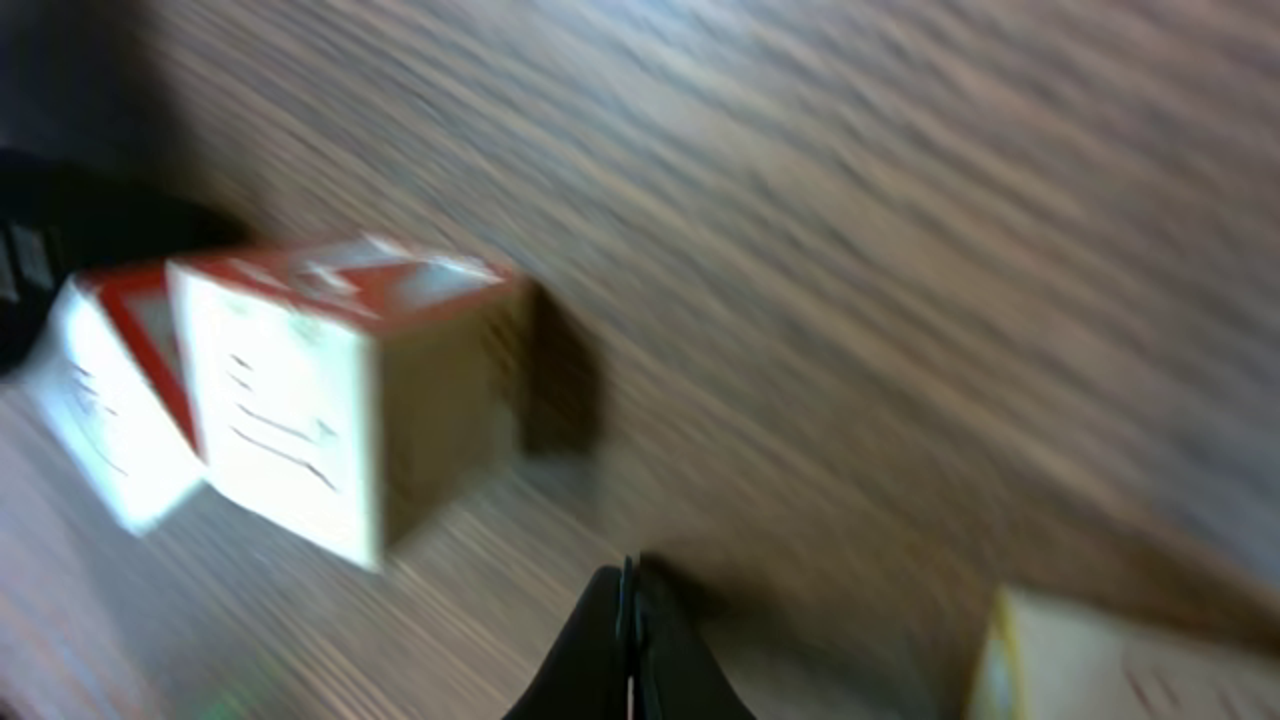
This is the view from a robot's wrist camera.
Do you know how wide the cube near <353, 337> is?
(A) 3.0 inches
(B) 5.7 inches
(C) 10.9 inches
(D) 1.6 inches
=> (D)
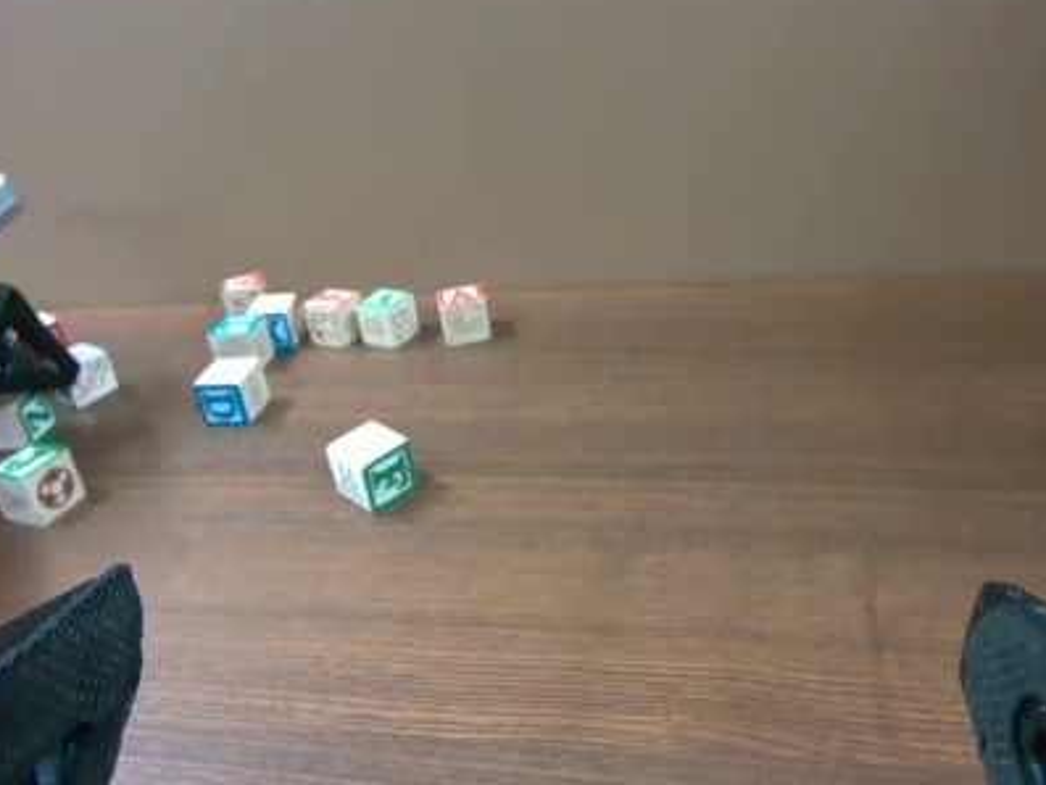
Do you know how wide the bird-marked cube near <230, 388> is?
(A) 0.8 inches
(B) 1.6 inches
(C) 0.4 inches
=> (B)
